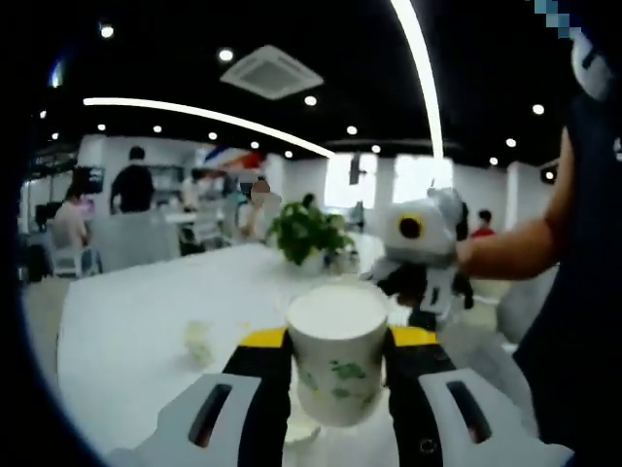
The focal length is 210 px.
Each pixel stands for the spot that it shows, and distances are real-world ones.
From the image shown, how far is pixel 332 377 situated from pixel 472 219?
18.636ft

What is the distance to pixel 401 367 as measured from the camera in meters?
0.068

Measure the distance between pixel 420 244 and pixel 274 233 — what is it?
770 millimetres

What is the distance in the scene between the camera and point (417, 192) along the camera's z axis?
5091mm

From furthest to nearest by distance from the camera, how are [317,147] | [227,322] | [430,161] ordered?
1. [317,147]
2. [430,161]
3. [227,322]

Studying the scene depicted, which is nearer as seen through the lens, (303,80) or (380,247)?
(380,247)

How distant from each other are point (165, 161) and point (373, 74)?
4.664 metres

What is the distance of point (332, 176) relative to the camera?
615.6 cm

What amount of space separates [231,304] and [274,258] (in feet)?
1.772

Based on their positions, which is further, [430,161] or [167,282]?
[430,161]

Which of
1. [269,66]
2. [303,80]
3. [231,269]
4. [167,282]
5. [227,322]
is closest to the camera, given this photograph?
[227,322]

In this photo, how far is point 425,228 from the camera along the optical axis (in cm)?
18.0

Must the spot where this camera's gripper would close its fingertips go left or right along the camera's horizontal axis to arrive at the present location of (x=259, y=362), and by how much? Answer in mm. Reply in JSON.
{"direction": "left", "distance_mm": 29}

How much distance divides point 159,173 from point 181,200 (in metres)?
0.966

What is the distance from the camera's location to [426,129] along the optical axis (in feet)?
12.299

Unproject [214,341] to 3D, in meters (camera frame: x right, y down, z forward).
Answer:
(-0.288, 0.248, 0.399)

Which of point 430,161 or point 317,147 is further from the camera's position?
point 317,147

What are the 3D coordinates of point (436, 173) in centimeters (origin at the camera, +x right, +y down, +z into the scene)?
(275.5, -172.0, 477.8)

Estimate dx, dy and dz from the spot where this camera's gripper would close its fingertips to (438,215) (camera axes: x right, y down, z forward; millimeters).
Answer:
(102, -72, 50)

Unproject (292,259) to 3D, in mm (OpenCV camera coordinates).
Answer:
(-173, 87, 873)

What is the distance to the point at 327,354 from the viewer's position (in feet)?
0.268

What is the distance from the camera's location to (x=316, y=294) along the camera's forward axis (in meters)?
0.113

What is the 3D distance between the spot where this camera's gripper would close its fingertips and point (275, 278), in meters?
0.766

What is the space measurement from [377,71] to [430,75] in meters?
0.847

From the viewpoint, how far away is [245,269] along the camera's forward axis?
0.896m

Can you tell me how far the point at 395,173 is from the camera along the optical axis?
5.327m

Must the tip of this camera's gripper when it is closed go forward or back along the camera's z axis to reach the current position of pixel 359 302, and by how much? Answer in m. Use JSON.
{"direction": "back", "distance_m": 0.021}
